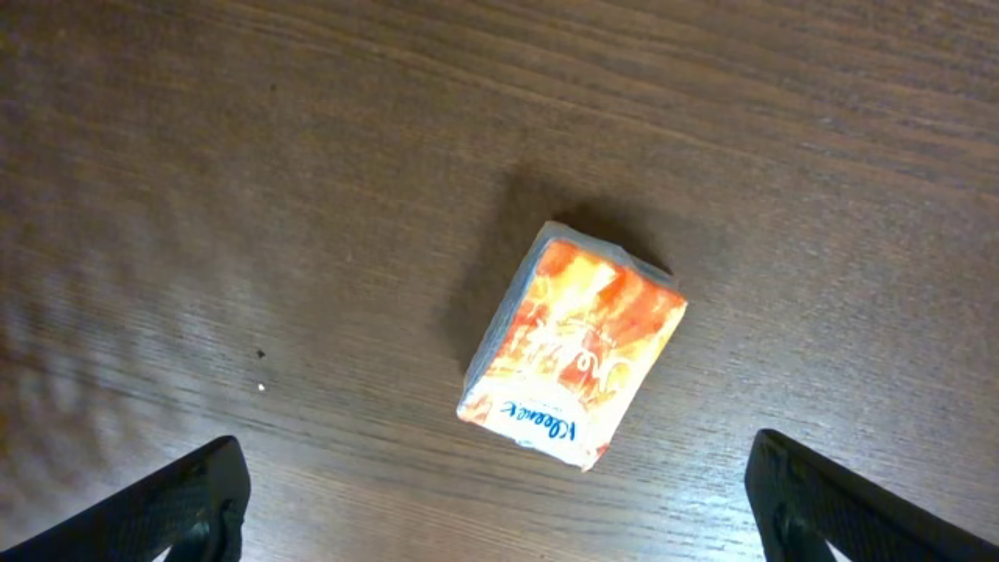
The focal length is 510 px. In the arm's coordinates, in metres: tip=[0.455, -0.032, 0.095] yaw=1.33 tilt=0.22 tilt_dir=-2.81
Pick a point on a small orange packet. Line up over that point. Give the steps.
Small orange packet: at (587, 317)
Where the gripper would land: (525, 322)
Offset right in the picture ≈ 0.020 m
Offset up in the picture ≈ 0.003 m
Picture right, in the arm's axes = (cos(yaw), sin(yaw)) = (cos(1.33), sin(1.33)) = (0.238, 0.971)
Picture up, in the arm's axes = (-sin(yaw), cos(yaw)) = (-0.971, 0.238)
Move = offset right · picture right + offset up · picture up = 0.020 · (0.238, 0.971) + 0.003 · (-0.971, 0.238) = (0.002, 0.020) m
New position = tip + move = (0.455, -0.032) + (0.002, 0.020) = (0.457, -0.012) m
Distance to move = √(0.002² + 0.020²) = 0.02010 m
Lined up before moving (within 0.02 m)? 0.02010 ≥ 0.02, so no
